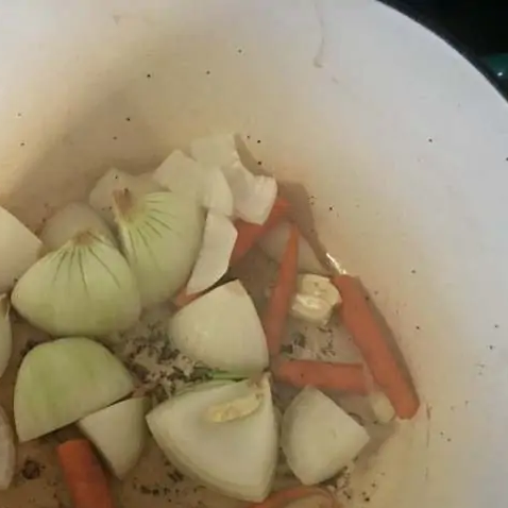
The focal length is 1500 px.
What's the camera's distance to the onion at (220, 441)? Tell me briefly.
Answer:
Estimated at 67.8 centimeters.
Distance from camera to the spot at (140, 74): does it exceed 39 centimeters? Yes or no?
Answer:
Yes.
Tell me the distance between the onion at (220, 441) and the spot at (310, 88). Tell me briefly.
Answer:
About 17.2 centimeters.
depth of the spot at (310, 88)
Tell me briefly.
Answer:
Its depth is about 70.4 centimeters.
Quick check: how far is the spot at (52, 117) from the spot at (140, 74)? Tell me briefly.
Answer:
The distance is about 4.8 centimeters.
